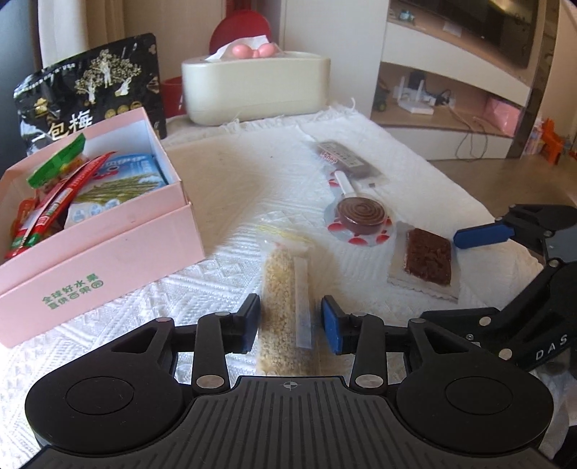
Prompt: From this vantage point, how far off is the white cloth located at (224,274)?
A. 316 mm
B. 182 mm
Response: B

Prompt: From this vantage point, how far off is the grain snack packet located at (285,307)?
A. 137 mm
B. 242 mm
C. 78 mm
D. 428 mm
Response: A

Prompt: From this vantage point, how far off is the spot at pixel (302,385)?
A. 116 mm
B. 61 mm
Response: B

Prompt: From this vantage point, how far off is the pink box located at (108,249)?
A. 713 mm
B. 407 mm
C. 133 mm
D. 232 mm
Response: C

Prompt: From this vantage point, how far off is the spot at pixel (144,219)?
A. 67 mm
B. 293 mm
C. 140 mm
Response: C

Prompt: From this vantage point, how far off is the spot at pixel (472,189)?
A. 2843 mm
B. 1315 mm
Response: B

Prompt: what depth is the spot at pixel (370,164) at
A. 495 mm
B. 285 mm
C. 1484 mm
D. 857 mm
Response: B

